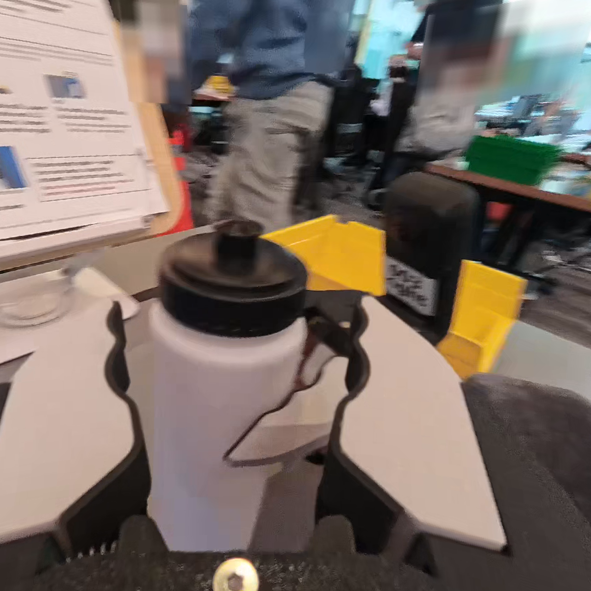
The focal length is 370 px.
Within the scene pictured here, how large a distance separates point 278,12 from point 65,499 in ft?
3.858

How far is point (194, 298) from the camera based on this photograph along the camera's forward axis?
133 mm

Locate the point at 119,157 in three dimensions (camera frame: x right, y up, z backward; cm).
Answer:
(-19.3, 14.8, -39.1)

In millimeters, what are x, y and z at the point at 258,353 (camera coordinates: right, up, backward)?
(-16, -24, -145)

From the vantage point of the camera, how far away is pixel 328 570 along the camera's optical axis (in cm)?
4.9

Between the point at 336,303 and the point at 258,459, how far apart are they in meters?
0.124

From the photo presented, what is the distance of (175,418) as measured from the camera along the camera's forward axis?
159 millimetres

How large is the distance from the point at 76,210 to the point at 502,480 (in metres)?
0.393

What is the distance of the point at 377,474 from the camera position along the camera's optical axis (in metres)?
0.067

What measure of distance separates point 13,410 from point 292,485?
0.888ft

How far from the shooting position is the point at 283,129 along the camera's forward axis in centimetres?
119.5

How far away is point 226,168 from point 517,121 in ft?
6.828

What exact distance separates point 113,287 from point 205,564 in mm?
519

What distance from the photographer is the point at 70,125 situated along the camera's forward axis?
0.353 m

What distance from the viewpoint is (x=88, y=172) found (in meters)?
0.362

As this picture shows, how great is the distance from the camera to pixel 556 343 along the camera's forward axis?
60.8cm

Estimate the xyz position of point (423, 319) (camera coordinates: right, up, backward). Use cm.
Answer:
(7.7, -1.7, -24.8)

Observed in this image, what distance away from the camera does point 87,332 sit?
95mm
